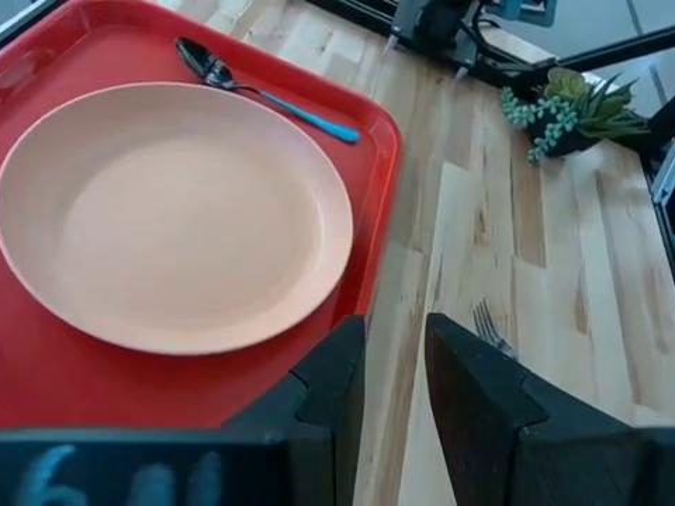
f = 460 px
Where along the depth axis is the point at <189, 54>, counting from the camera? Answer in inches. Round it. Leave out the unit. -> 18
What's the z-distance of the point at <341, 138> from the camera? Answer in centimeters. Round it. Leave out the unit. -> 50
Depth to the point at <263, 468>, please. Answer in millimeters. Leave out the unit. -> 36
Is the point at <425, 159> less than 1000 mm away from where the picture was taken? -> Yes.
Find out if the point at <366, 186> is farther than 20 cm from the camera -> Yes.
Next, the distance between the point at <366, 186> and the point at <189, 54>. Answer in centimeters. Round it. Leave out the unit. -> 22
